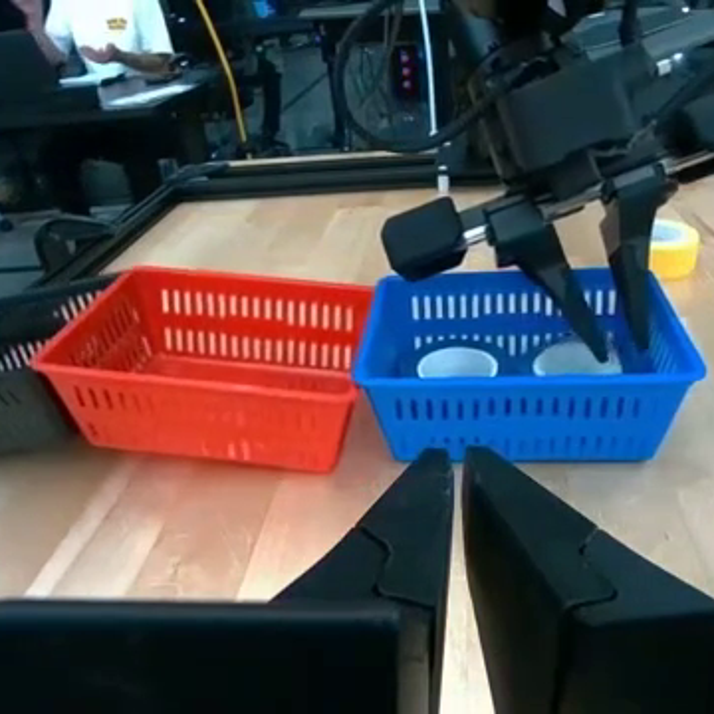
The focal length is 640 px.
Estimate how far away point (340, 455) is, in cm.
33.3
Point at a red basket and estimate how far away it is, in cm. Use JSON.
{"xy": [151, 348], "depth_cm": 39.8}
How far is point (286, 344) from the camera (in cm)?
39.5
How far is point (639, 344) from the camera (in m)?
0.326
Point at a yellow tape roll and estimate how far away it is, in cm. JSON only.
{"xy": [675, 238], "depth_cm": 46.9}
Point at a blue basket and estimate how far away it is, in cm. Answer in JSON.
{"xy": [578, 417], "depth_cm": 29.1}
